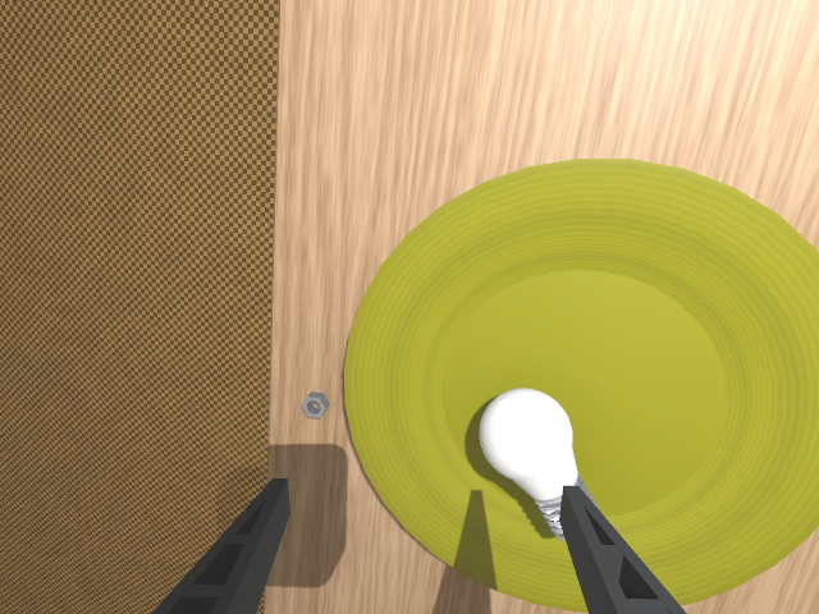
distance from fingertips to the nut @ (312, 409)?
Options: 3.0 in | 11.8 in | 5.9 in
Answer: 5.9 in
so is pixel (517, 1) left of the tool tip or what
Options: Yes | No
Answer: No
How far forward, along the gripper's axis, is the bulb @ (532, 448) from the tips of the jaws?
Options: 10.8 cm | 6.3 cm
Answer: 6.3 cm
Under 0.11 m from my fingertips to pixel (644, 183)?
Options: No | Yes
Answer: No
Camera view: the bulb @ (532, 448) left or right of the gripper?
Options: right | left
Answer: right
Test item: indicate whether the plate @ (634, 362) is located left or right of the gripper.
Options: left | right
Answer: right
